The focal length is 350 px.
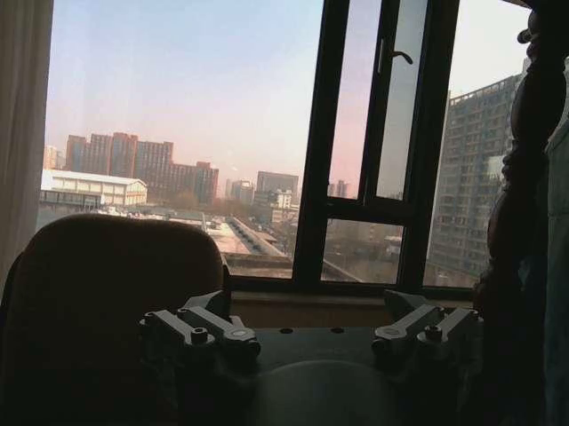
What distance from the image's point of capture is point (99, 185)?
1234mm

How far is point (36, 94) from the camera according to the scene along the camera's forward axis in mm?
1045

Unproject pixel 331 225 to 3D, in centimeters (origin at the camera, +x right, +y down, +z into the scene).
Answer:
(19.0, 3.2, 152.2)

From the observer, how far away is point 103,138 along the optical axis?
1227 mm

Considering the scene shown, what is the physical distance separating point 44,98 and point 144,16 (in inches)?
17.89

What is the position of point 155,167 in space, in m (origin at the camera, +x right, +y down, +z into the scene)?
(-0.482, -0.187, 1.287)

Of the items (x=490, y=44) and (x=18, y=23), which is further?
(x=490, y=44)

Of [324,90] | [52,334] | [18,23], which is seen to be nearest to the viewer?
[52,334]

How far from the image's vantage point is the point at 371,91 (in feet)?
4.892

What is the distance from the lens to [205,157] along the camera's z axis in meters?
1.340

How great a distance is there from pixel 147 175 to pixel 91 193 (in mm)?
198

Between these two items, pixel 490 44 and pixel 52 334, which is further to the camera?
pixel 490 44

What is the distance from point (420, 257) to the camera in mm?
1641

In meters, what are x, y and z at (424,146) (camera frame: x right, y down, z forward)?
(0.617, -0.322, 1.583)

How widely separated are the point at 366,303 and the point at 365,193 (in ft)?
1.532

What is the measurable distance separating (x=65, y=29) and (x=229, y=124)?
2.027ft

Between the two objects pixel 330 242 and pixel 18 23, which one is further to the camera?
pixel 330 242

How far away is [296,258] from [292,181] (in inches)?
12.61

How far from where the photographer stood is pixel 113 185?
1249 mm

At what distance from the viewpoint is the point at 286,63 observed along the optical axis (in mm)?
1400

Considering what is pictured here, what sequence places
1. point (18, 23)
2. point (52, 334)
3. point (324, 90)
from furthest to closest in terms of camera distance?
point (324, 90)
point (18, 23)
point (52, 334)

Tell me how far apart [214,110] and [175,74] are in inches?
7.21

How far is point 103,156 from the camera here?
1232 mm
